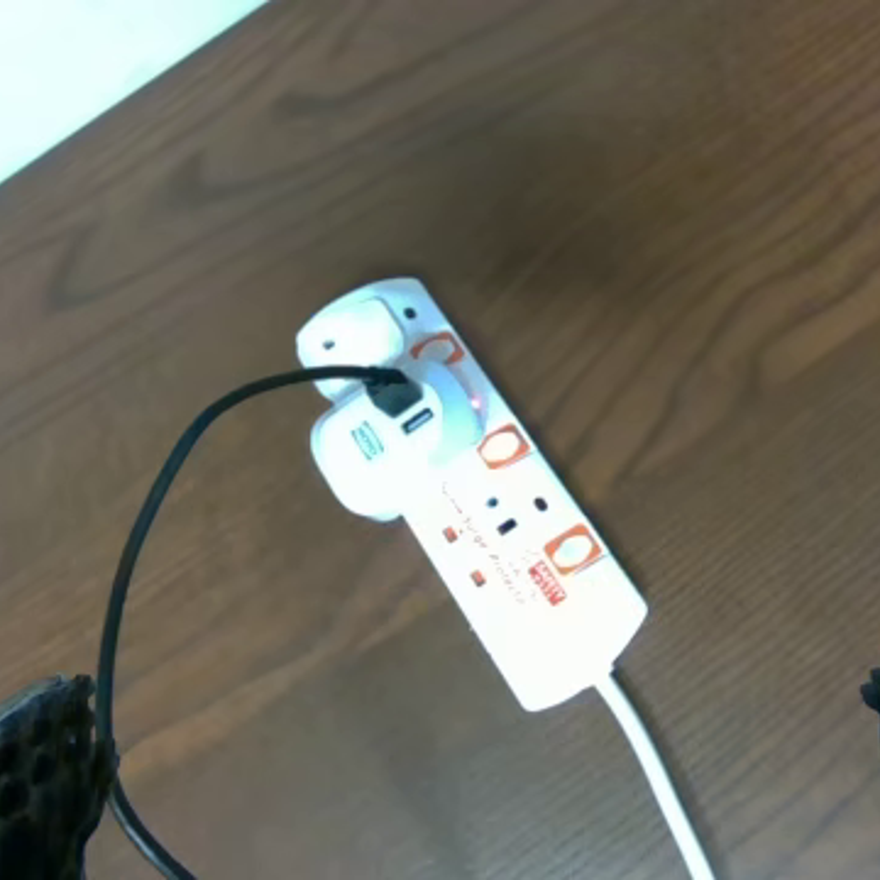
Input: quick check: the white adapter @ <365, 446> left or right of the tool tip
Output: Left, no doubt.
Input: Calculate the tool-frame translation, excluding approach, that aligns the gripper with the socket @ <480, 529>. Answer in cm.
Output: To center the socket @ <480, 529> on the tool axis, the gripper moves 0.7 cm to the right and 10.7 cm down.
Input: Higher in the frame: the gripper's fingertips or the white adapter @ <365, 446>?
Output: The white adapter @ <365, 446> is higher in the frame.
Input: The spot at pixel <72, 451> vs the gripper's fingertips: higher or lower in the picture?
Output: The spot at pixel <72, 451> is higher in the picture.
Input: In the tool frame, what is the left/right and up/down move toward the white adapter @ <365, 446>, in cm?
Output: You'd move 4.0 cm to the left and 6.8 cm down.
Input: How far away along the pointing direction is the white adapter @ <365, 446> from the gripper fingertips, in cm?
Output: Roughly 22.3 cm.
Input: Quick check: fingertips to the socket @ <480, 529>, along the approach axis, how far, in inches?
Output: 8.8 in or so.
